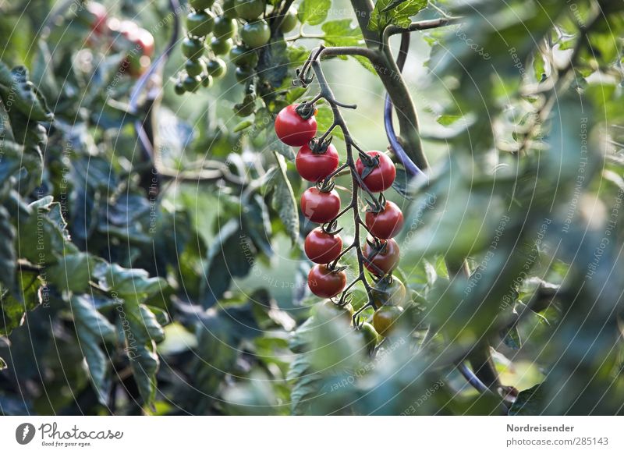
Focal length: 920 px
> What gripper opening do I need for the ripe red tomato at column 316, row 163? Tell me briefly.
0.029m wide.
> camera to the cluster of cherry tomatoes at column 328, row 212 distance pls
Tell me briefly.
Maybe 0.637m.
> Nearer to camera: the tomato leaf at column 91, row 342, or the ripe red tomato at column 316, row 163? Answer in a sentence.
The ripe red tomato sits closer.
